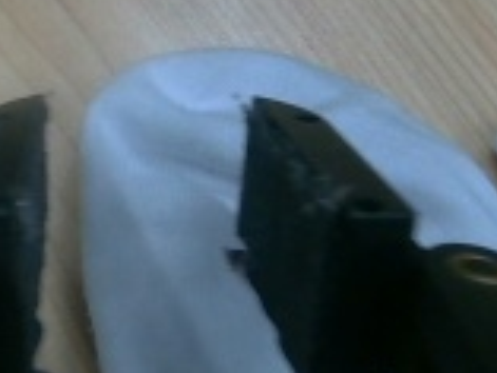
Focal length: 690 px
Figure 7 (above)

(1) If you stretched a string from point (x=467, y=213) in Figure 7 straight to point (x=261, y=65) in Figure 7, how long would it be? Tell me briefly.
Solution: Roughly 4.4 cm in a straight line.
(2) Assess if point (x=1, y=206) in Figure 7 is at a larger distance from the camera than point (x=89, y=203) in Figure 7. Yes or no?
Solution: No.
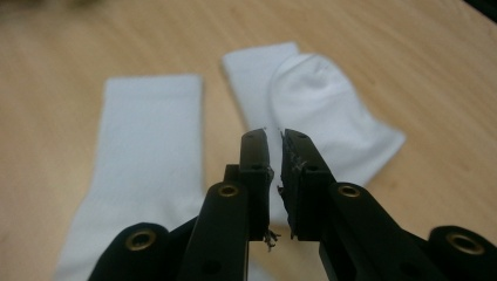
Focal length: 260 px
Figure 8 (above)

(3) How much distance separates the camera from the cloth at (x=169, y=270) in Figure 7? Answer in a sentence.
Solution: It's 10.0 cm away.
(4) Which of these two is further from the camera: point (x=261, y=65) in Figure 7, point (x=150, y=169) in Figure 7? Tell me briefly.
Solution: Point (x=261, y=65) in Figure 7.
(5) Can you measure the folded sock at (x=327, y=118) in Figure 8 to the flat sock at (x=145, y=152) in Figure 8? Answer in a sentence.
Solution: The distance is about 14.0 cm.
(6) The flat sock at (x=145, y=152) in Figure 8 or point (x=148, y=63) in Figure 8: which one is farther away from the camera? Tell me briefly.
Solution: Point (x=148, y=63) in Figure 8, I'd say.
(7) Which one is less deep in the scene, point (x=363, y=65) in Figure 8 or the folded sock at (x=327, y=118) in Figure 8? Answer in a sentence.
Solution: The nearer one is the folded sock at (x=327, y=118) in Figure 8.
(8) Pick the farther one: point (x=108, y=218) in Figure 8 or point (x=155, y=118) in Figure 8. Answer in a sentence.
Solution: That's point (x=155, y=118) in Figure 8.
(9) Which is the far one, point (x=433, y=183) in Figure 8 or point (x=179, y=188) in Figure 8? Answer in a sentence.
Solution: Point (x=433, y=183) in Figure 8 lies farther out.
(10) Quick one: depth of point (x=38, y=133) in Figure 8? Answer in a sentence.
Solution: It's roughly 17.5 cm from the lens.
